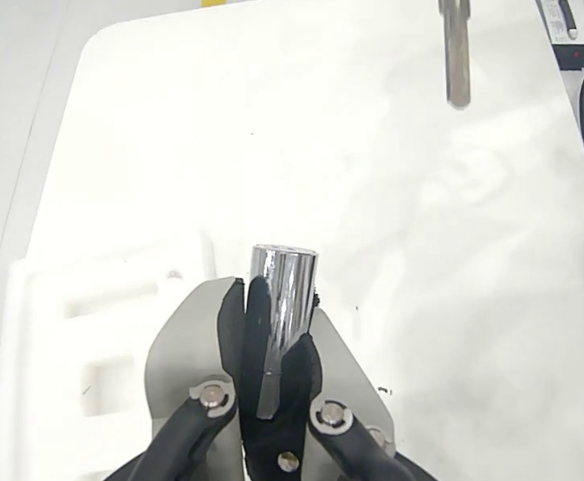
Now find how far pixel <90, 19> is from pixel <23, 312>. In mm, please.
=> 1755 millimeters
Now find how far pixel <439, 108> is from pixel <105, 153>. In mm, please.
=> 391 millimeters
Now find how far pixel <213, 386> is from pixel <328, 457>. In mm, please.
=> 29 millimeters
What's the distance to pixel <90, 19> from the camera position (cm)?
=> 170.1 centimeters
